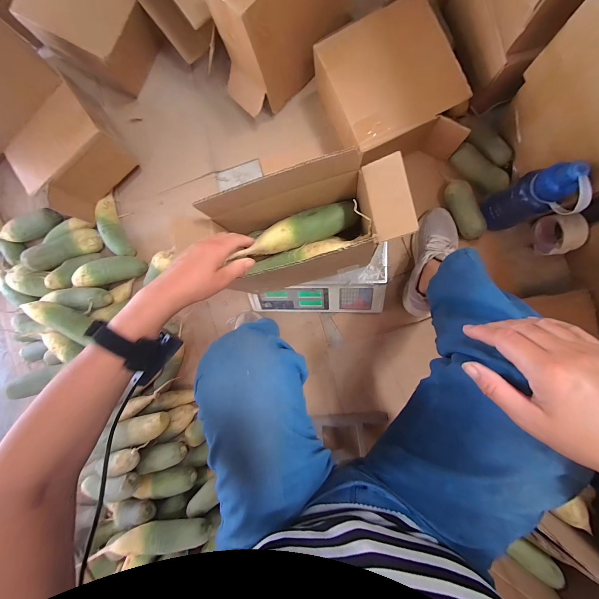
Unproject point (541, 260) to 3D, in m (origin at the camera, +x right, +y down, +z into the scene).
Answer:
(0.571, -0.093, 0.629)

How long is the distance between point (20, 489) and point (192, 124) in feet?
2.694

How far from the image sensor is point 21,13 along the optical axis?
2.031 feet

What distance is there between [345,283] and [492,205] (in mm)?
373

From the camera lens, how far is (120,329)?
0.267 metres

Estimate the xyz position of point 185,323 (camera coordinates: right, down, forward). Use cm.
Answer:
(-31.1, 6.6, 72.9)

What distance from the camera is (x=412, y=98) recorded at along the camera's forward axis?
0.548m

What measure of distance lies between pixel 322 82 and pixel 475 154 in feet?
1.277

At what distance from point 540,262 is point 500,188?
0.199 metres

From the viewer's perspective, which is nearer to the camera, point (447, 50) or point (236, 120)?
point (447, 50)

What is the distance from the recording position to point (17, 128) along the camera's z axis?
0.648 metres

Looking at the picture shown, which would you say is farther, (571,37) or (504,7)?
(504,7)

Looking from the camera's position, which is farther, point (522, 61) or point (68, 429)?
point (522, 61)

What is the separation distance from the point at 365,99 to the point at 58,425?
2.343 ft

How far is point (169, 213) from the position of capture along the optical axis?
2.493 feet

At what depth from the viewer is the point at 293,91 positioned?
2.265ft

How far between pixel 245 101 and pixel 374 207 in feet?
1.719

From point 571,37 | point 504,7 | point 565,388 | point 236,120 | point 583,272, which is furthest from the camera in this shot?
point 236,120

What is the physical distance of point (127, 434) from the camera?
2.120ft

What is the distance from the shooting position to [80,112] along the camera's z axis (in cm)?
62.1

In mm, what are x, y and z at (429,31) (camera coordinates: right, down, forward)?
(259, -531, 530)

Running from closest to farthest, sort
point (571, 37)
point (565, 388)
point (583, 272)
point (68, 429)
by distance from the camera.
1. point (565, 388)
2. point (68, 429)
3. point (571, 37)
4. point (583, 272)

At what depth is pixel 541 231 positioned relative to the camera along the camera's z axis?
0.626 meters
